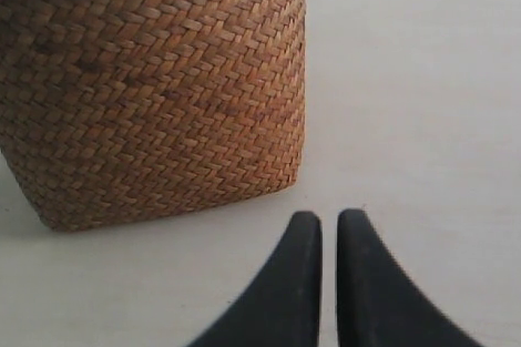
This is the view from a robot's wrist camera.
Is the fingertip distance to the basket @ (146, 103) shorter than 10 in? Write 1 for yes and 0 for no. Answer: 1
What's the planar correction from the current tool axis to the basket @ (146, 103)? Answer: 3.7 in to the left / 1.0 in down
